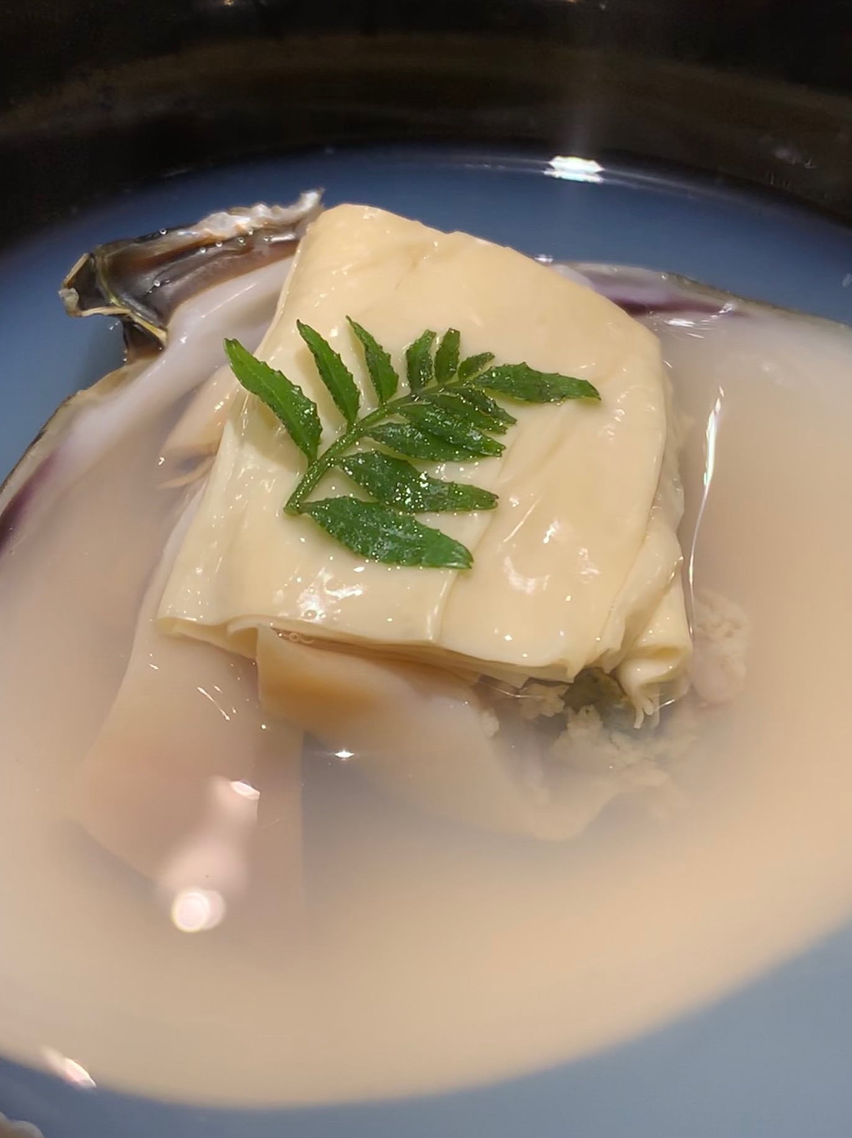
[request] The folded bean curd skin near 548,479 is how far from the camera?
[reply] 19.7 cm.
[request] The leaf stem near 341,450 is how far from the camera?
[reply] 19.3 cm.
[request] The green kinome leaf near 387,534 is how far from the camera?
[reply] 18.9 cm.
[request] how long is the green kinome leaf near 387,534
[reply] 2.3 cm.
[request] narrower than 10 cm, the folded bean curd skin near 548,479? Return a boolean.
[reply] True
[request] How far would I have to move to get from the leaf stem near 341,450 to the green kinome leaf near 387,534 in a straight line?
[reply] 1.4 cm.
